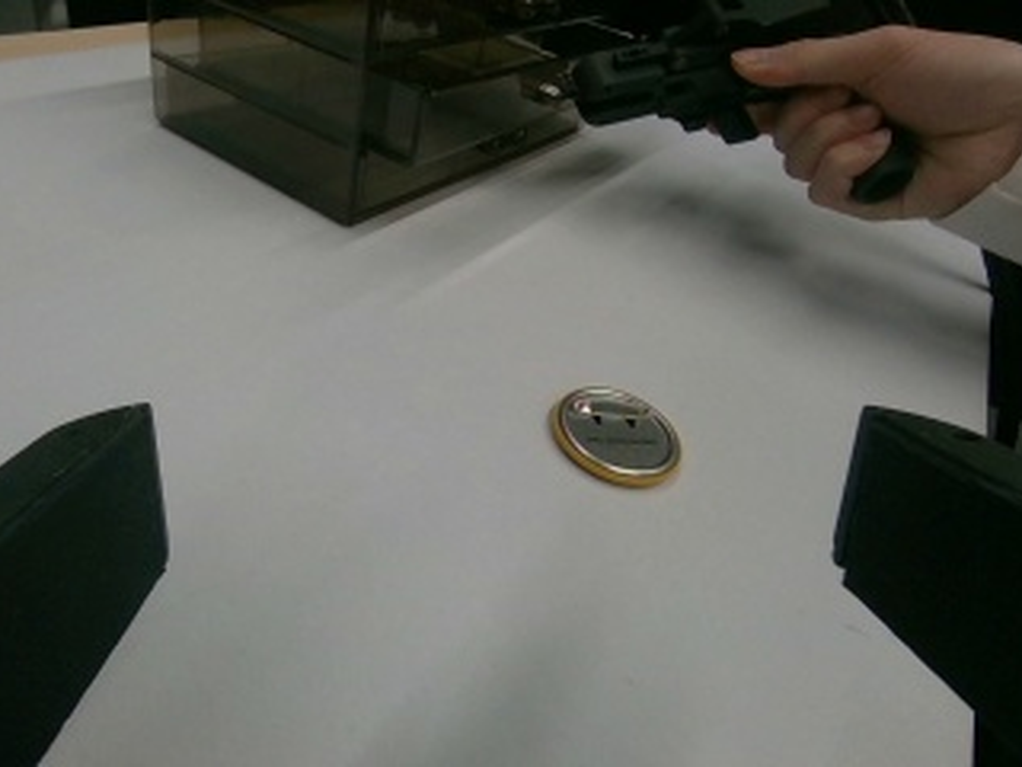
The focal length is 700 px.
Q1. The badge — how wide is it in reality?
A) 0.042 m
B) 0.072 m
A1. A

Q2. What's the depth to the box?
A) 0.605 m
B) 0.275 m
C) 1.329 m
A2. B

Q3. How far does the badge at (614, 436) sit from the box at (352, 97)?
A) 0.167 m
B) 0.429 m
C) 0.104 m
D) 0.267 m
A3. A

